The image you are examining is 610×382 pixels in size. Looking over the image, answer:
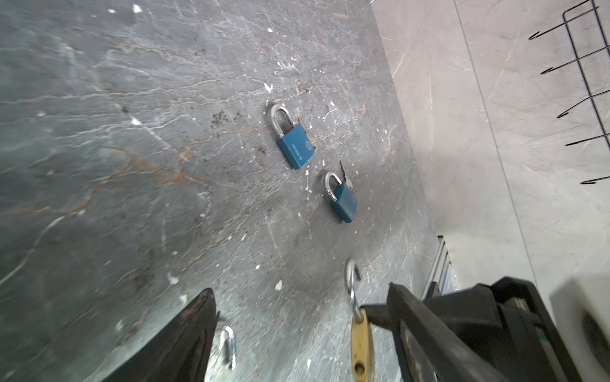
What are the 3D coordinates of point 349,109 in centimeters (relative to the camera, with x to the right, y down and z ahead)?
(7.7, -11.3, 36.2)

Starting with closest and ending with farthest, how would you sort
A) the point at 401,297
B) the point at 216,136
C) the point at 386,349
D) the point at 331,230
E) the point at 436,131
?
the point at 401,297, the point at 216,136, the point at 331,230, the point at 386,349, the point at 436,131

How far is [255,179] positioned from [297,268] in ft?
0.289

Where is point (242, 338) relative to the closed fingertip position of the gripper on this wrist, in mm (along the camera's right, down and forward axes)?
(-43, 54, 58)

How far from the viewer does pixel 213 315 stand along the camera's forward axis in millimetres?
91

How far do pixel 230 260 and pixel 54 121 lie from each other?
12.0 centimetres

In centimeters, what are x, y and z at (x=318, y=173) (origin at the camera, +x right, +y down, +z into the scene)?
(1.6, -0.8, 25.8)

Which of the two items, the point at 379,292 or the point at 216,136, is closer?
the point at 216,136

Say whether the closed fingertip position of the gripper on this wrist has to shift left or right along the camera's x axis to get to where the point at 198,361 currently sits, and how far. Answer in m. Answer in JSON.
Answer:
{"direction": "left", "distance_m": 0.039}

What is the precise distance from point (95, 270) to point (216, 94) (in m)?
0.135

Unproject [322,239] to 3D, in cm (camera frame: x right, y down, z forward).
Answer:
(2.0, 6.1, 23.8)

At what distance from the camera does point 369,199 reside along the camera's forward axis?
0.346m

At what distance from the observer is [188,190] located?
147mm

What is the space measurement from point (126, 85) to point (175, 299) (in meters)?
0.127

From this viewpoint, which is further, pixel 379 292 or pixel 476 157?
pixel 476 157

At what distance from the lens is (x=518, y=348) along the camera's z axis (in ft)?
0.354

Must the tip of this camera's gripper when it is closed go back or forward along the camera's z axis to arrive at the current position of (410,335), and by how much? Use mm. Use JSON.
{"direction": "back", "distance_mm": 20}

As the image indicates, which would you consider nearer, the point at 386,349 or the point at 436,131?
the point at 386,349

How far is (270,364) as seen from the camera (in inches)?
6.42

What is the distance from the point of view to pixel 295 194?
22.2 cm

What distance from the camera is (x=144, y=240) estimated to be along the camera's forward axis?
123mm

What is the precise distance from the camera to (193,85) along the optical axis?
16.5cm

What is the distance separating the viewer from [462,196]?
0.607 metres

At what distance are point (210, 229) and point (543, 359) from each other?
0.641 feet

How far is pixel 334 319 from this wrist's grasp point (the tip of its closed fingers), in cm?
15.8

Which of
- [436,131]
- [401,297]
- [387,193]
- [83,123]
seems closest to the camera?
[401,297]

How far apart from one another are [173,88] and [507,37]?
28.20 inches
